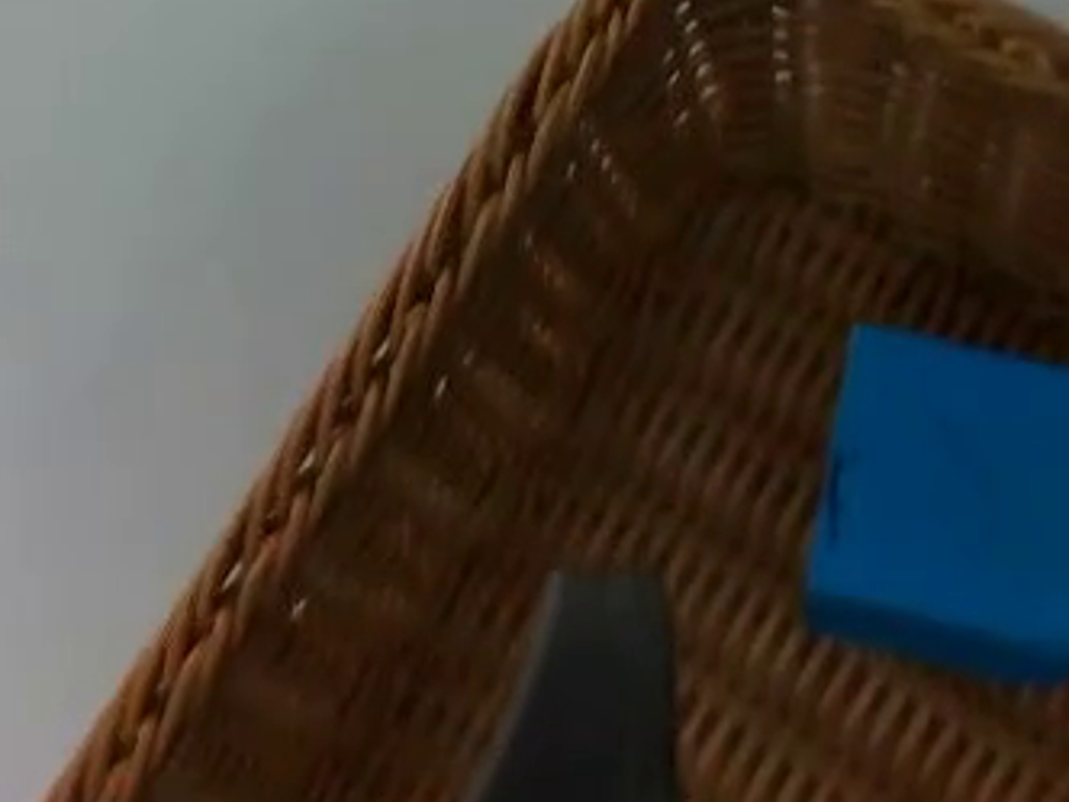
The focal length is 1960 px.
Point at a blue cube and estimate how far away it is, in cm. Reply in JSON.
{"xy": [970, 491], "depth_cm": 34.4}
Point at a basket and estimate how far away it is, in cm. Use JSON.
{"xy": [784, 136], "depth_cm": 41.6}
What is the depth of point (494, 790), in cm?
9.0
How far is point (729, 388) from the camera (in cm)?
40.9
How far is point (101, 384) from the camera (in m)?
0.435
